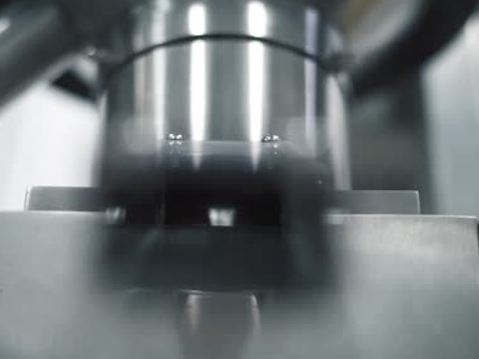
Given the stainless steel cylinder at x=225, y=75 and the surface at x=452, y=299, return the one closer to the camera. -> The surface at x=452, y=299.
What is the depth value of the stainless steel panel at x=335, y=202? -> 51.3 cm.
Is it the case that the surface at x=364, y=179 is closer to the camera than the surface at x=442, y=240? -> No.
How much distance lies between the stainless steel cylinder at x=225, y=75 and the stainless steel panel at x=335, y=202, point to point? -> 9.8 cm.
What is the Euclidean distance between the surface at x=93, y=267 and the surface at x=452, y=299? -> 16.3 cm.
